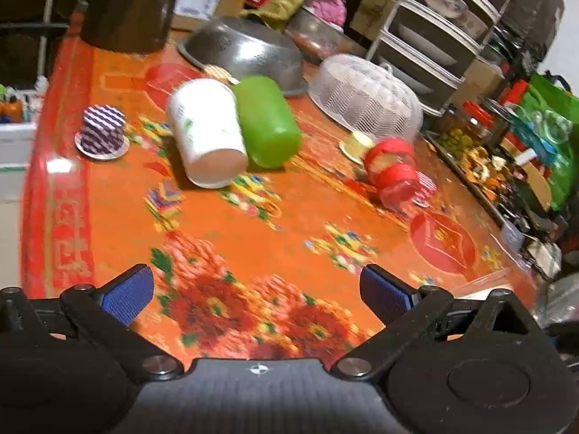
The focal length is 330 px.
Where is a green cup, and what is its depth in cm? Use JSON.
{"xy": [266, 120], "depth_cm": 31.3}
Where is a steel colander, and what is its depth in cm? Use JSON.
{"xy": [245, 54], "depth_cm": 48.5}
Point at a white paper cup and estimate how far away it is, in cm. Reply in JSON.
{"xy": [209, 138], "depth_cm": 25.6}
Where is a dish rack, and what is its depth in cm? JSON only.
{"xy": [450, 16], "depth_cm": 52.9}
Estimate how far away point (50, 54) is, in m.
0.89
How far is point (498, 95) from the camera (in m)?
0.88
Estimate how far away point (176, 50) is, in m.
0.51
